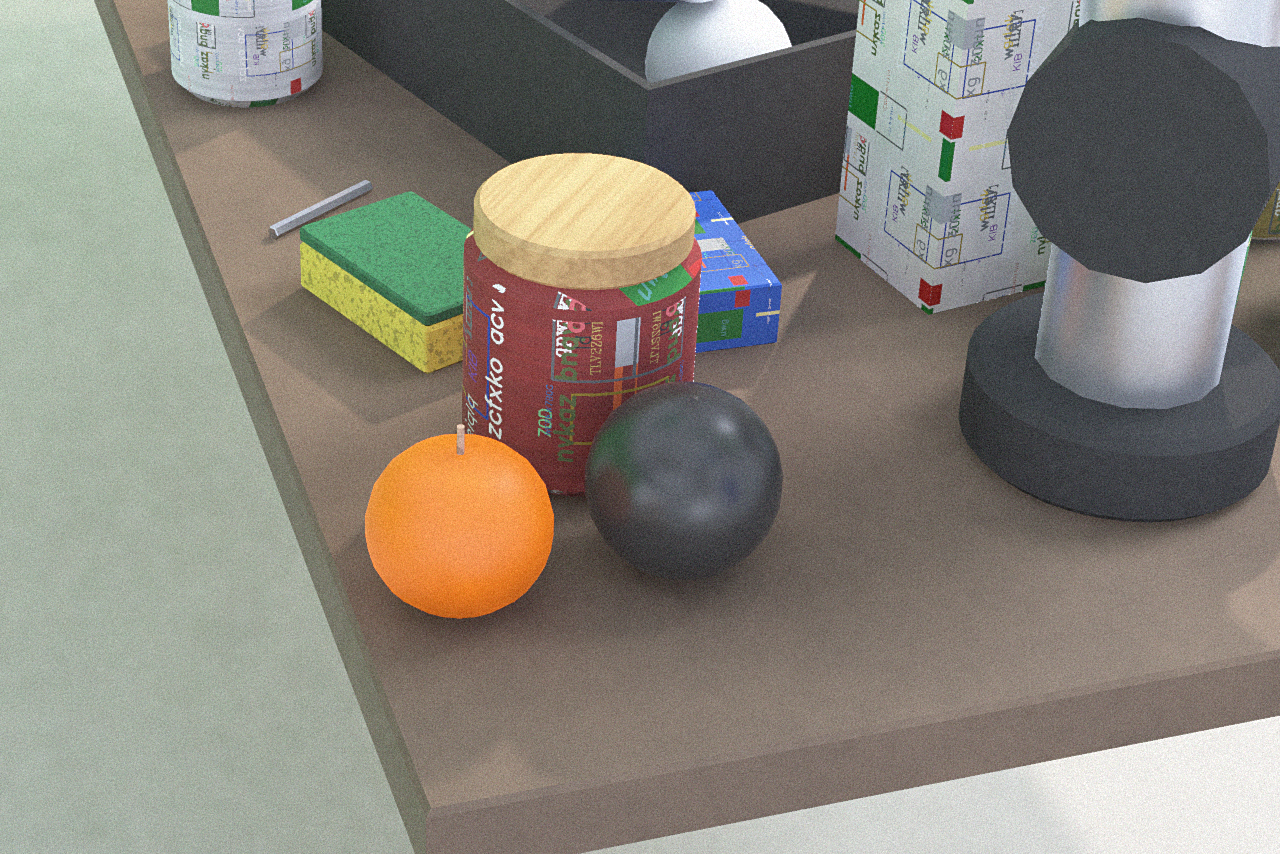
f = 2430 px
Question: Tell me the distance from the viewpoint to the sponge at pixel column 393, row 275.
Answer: About 937 mm from the camera.

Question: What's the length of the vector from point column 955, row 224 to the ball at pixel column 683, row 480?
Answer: Somewhere around 237 mm.

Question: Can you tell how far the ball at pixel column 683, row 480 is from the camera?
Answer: The camera is 784 mm from the ball at pixel column 683, row 480.

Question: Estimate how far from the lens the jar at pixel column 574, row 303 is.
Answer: Roughly 818 mm from the viewpoint.

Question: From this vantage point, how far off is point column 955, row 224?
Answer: The camera is 968 mm from point column 955, row 224.

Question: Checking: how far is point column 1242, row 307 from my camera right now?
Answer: It's 1006 mm away.

